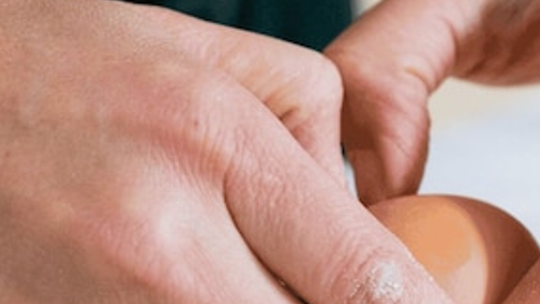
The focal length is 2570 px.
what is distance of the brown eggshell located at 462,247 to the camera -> 50.2 centimeters.
